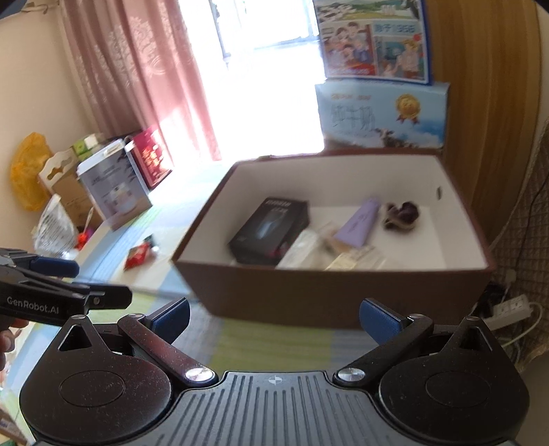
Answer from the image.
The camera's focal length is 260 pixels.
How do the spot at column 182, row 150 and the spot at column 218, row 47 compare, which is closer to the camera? The spot at column 218, row 47.
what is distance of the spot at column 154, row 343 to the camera 2.6 inches.
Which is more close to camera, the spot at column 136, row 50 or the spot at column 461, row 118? The spot at column 461, row 118.
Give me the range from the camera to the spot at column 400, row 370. 2.1 inches.
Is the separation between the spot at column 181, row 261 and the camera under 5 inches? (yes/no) No.
